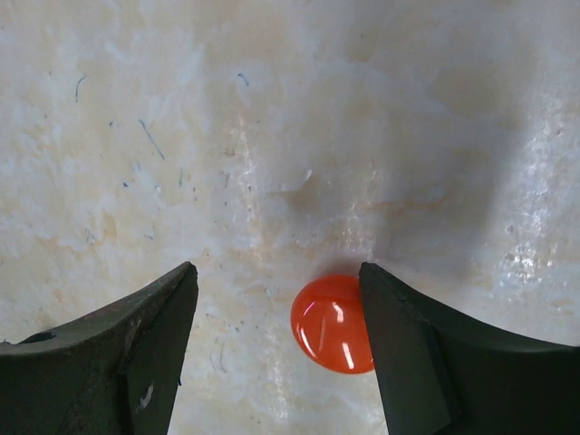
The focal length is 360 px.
Operator: How far off is the spot at pixel 324,355 from whoever took this picture (centimetres)? Reply in plain English.
Robot: Maybe 16.5 cm.
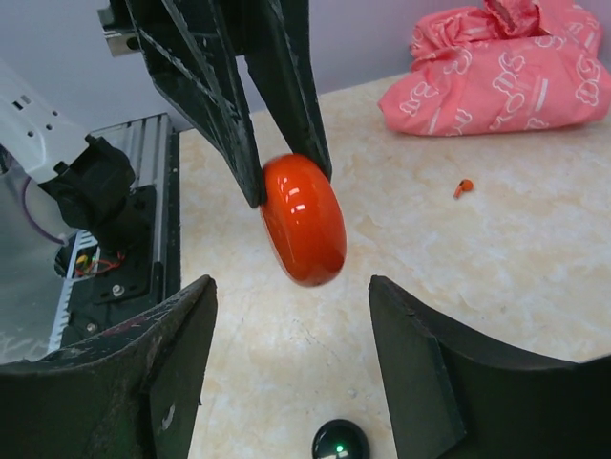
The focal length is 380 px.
Operator: How far off is the spot at pixel 333,35 from whoever took this picture (centimetres)? Reply in plain English.
Robot: Maybe 67.6 cm.
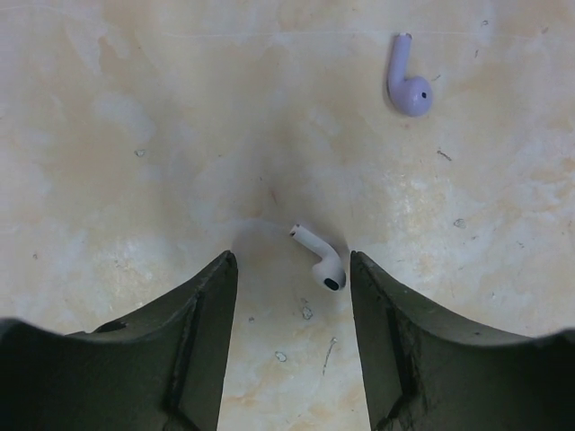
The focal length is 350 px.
Operator: How far off is the spot at pixel 524,231 from whoever took this picture (centimetres)? Reply in plain English.
Robot: Maybe 15.8 cm.
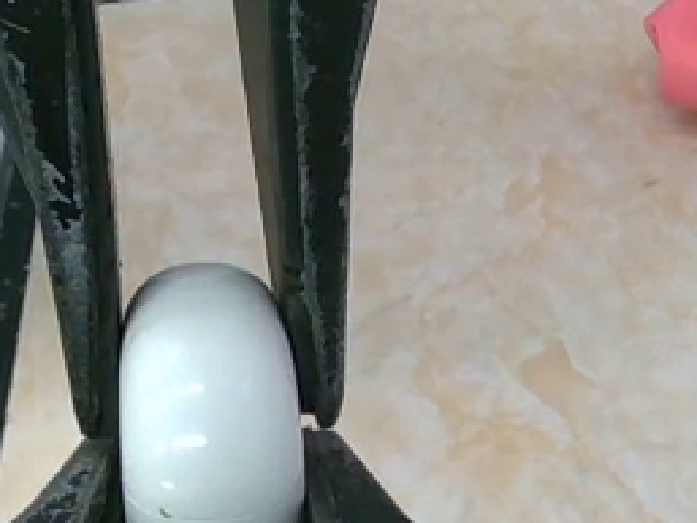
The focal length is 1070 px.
Operator: How far off is the spot at pixel 334,256 from whoever took this picture (centimetres)? Reply in plain English.
Robot: Maybe 12.2 cm.
